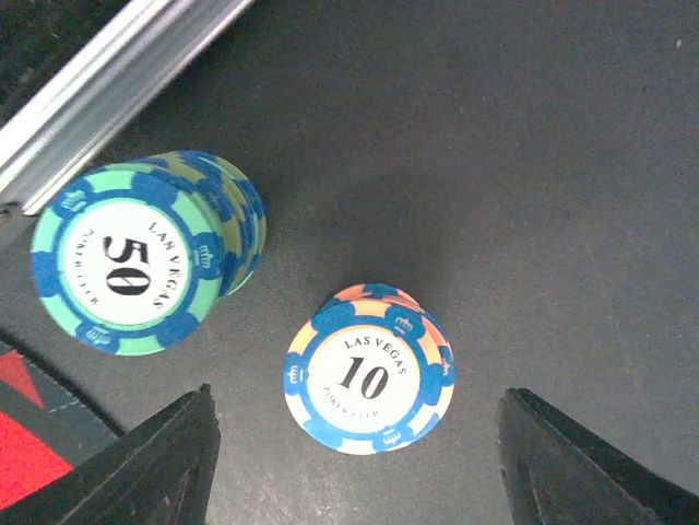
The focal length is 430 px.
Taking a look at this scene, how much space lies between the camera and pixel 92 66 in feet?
0.297

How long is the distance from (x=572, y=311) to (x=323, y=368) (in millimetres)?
88

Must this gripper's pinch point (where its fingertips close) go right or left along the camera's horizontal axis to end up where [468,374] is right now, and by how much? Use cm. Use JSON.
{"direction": "right", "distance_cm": 3.8}

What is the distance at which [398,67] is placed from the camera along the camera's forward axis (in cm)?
12.9

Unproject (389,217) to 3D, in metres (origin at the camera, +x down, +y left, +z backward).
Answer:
(-0.015, -0.014, -0.134)

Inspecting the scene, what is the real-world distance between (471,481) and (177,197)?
0.131 metres

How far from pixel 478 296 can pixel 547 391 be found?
0.134ft

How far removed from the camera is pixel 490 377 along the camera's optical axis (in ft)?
0.464

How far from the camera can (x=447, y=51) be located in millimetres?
129

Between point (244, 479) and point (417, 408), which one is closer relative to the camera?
point (417, 408)

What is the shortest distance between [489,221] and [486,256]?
0.44 inches

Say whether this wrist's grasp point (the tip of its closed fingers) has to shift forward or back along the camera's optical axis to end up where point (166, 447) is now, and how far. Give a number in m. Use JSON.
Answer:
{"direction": "back", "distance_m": 0.025}

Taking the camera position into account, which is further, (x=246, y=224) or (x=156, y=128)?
(x=156, y=128)

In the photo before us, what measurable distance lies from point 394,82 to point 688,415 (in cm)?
14.9

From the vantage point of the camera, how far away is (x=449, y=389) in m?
0.110

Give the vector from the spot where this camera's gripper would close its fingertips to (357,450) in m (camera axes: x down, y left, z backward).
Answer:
(0.013, 0.000, -0.012)

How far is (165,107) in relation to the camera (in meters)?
0.129

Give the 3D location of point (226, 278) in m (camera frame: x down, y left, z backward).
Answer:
(0.003, 0.027, -0.099)

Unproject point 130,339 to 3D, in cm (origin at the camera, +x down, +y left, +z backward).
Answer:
(1.6, 4.6, -9.2)

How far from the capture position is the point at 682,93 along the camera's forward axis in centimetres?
13.1

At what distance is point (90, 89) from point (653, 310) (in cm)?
17.4

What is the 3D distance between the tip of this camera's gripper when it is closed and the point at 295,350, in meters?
0.021

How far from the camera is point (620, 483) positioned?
0.055 meters

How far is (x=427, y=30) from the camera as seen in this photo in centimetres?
12.8

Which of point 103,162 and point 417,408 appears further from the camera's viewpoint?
point 103,162
